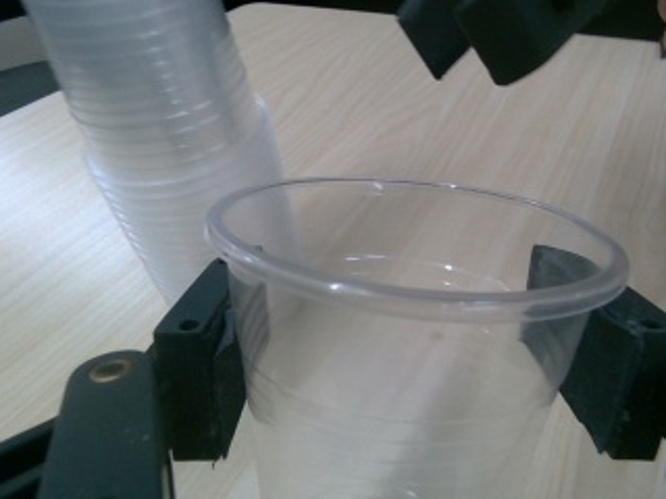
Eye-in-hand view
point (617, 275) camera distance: 6.6 cm
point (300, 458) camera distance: 7.5 cm
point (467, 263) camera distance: 12.5 cm
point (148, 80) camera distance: 13.8 cm
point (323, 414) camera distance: 6.9 cm
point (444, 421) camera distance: 6.6 cm
